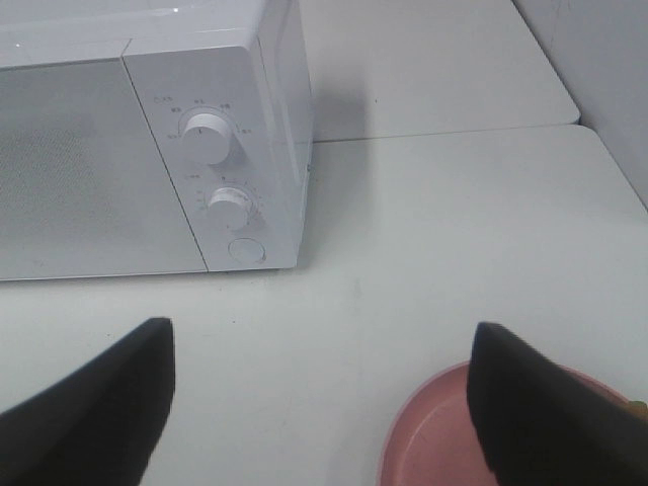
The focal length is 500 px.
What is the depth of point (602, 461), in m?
0.072
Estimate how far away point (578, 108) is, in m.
0.669
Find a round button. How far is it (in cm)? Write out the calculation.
Location: (208, 134)
Endpoints: (202, 162), (211, 114)
Span in the image = sqrt((211 - 202)^2 + (162 - 114)^2) = 49 px
Physical span: about 3.9 cm
Distance from the camera = focal length * physical span / span in the image = 500 * 3.9 / 49 = 39.8 cm
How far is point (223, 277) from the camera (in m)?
0.525
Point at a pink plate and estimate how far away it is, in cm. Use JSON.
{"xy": [432, 450], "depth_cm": 37.5}
